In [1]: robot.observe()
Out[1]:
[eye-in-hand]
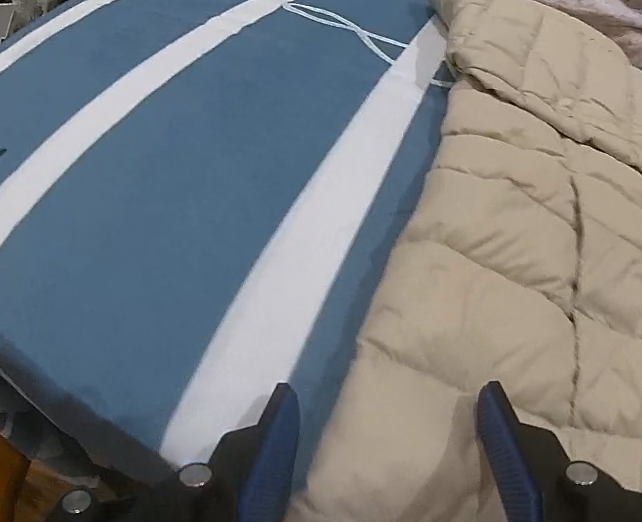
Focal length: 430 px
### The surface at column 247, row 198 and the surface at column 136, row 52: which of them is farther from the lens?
The surface at column 136, row 52.

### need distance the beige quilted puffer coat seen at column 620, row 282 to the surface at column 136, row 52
29.2 cm.

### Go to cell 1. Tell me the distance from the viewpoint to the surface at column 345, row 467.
9.9 cm.

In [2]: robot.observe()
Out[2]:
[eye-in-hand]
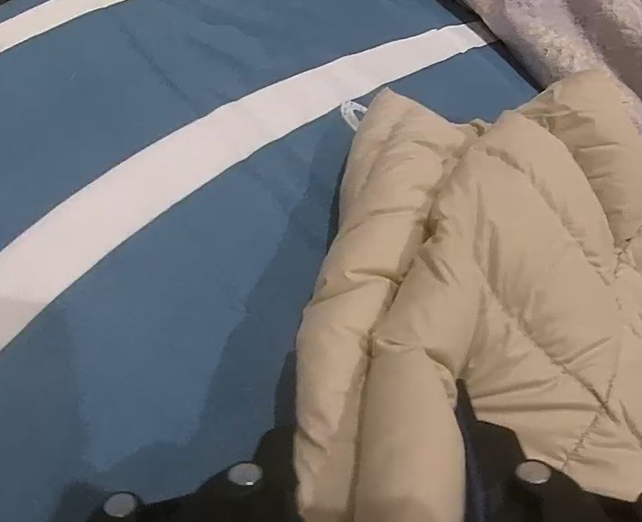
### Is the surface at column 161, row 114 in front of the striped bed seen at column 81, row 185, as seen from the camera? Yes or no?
No.

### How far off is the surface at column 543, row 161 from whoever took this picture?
14.3 cm.

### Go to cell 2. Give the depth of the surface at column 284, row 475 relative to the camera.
8.0 cm.

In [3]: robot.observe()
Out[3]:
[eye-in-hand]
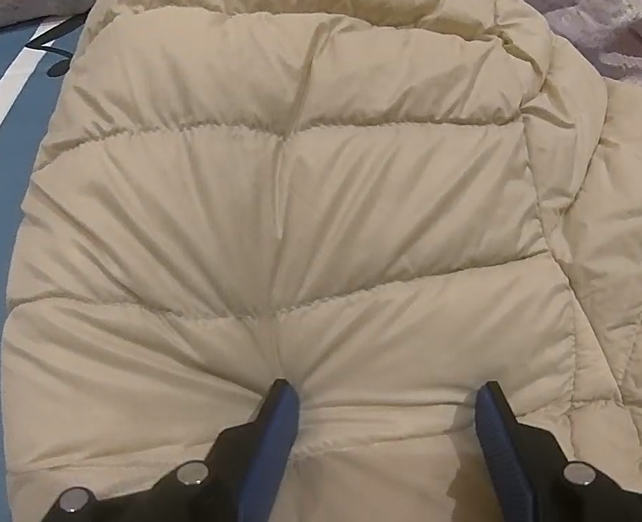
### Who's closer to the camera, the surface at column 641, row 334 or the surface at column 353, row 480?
The surface at column 353, row 480.

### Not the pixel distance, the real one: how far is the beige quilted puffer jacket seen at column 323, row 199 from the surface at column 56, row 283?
7.9 cm.

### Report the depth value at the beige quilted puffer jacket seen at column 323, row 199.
11.5 cm.

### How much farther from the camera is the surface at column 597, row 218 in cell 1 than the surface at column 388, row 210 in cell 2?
3.9 cm.

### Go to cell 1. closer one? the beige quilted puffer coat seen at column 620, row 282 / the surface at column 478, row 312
The surface at column 478, row 312.

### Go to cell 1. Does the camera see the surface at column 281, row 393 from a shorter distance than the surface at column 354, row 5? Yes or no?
Yes.

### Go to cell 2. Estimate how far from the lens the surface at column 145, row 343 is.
12.3 cm.

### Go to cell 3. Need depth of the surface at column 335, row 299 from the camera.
11.7 cm.

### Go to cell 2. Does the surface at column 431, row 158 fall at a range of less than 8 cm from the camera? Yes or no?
No.

